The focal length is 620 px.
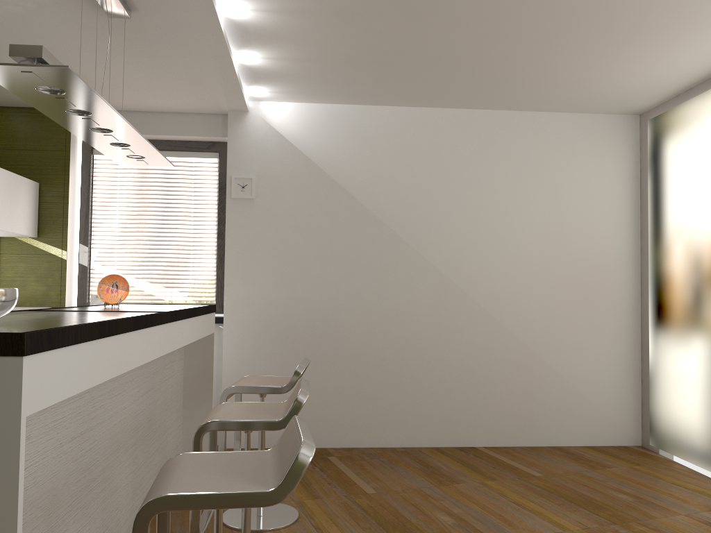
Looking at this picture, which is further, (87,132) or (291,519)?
(291,519)

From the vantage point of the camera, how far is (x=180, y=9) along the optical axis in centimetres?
314

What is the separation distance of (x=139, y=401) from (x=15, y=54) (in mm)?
1766

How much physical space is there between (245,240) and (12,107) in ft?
6.98

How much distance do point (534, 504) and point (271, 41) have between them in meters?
3.18

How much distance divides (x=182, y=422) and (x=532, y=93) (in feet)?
11.5

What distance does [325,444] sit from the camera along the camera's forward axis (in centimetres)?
487

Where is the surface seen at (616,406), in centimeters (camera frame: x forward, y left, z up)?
(506, -215, -115)

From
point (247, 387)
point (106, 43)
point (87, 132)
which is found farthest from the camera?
point (106, 43)

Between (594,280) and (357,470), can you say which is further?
(594,280)

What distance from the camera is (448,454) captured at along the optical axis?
4.70 metres

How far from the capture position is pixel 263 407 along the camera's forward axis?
263 cm

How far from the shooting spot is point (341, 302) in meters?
4.92

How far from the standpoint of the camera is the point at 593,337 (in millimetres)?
5072

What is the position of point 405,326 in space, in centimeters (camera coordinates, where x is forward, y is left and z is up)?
(496, -41, -48)

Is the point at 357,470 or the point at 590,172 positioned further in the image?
the point at 590,172

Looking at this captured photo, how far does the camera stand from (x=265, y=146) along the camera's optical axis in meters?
4.93

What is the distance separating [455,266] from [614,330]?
4.72 feet

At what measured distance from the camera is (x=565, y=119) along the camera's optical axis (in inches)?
202

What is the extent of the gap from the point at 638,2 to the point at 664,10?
0.64 ft

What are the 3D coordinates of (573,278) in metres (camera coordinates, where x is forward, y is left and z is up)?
(5.08, -1.80, -0.10)

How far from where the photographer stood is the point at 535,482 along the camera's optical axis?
4.04 m

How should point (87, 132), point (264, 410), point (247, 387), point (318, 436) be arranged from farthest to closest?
point (318, 436) → point (247, 387) → point (87, 132) → point (264, 410)
